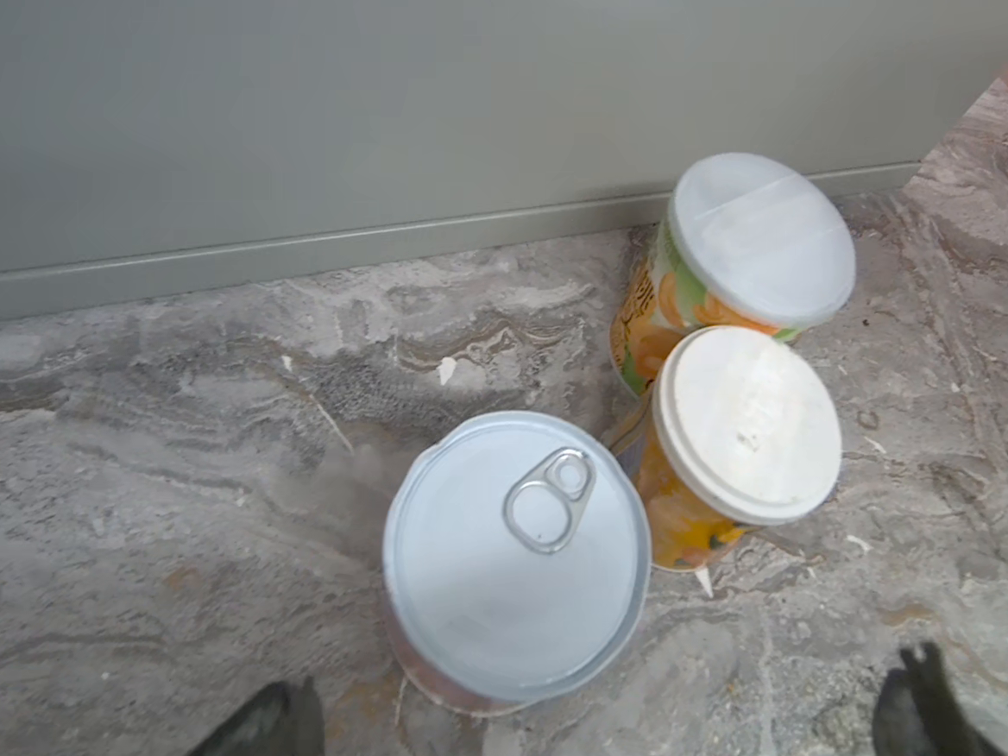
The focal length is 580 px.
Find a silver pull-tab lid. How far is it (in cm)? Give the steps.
Pixel: (563, 472)
Opposite edges: (516, 538), (592, 462)
Apparent size = √((592 - 516)² + (538 - 462)²) = 107 px
Actual size ≈ 3.2 cm
Distance = focal length · actual size / apparent size = 580 · 3.2 / 107 = 17.3 cm
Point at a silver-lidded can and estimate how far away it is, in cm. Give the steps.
Pixel: (518, 551)
Opposite edges: (383, 569), (649, 555)
Apparent size = √((649 - 383)² + (569 - 555)²) = 266 px
Actual size ≈ 7.4 cm
Distance = focal length · actual size / apparent size = 580 · 7.4 / 266 = 16.1 cm
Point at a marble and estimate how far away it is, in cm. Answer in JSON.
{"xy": [80, 504], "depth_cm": 19.1}
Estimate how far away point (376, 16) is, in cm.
18.0
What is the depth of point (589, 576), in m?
0.166
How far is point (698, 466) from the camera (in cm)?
17.8
